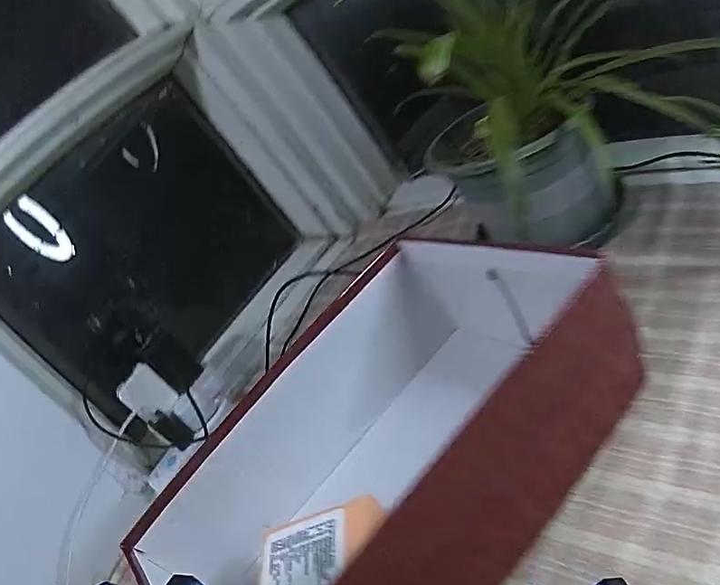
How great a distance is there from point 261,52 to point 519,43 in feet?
1.141

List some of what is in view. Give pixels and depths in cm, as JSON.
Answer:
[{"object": "tissue pack", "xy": [317, 551], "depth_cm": 29.9}, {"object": "box", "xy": [466, 475], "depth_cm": 23.7}]

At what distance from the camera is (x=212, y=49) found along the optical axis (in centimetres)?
63.0

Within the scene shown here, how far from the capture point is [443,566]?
23.8 cm

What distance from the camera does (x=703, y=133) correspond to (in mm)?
459

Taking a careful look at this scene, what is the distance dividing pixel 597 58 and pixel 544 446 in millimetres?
321

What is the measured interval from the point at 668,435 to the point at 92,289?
57.3 cm

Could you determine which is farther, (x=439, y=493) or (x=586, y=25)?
(x=586, y=25)

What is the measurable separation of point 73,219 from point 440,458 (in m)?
0.518

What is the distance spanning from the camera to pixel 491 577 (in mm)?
260

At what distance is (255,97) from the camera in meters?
0.667

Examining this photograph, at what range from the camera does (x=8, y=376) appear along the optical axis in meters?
0.455

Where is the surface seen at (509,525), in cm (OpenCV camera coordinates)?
(7.7, 11.7, 26.0)

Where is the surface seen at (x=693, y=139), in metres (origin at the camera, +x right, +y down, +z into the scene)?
(0.315, -0.169, 0.465)

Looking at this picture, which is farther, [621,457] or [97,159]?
[97,159]

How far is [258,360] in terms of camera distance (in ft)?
2.087

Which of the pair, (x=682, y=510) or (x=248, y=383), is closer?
(x=682, y=510)

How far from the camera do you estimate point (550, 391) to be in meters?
0.260
